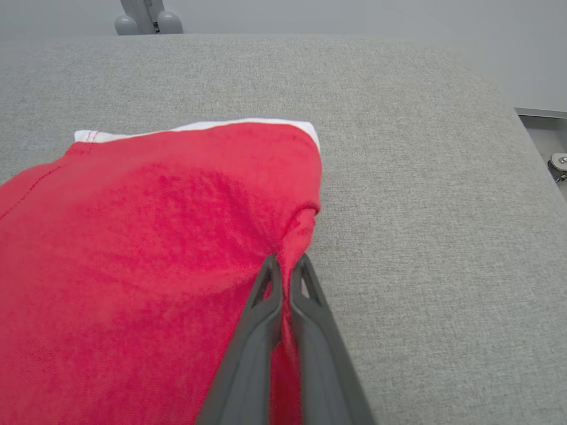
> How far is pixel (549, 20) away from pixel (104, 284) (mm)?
743 millimeters
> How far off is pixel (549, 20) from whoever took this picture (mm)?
479 millimeters
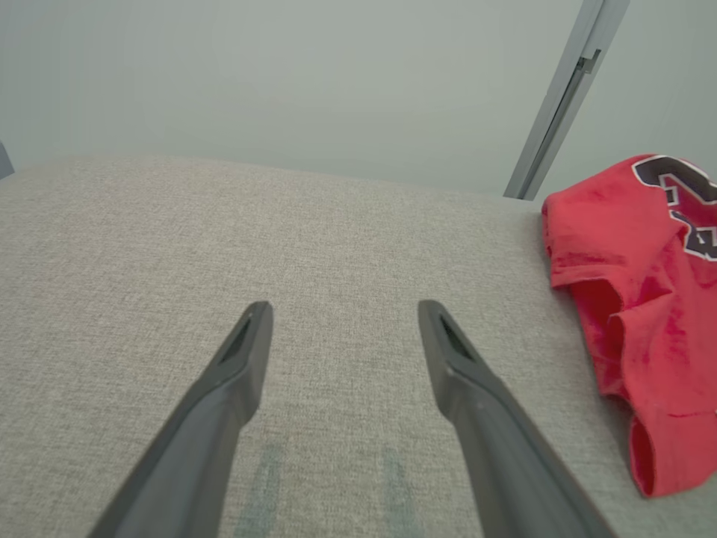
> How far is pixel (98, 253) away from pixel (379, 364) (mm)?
185 millimeters
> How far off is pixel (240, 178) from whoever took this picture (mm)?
345 millimeters
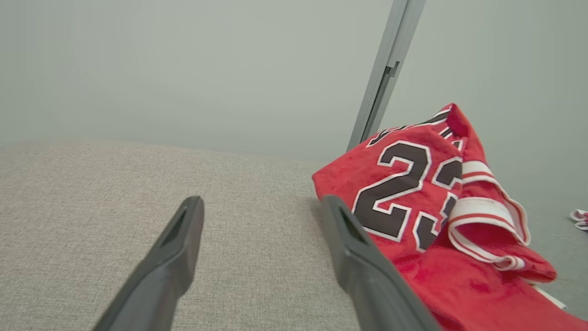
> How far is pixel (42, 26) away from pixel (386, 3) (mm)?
694 millimeters
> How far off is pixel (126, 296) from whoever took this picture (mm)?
63 millimeters
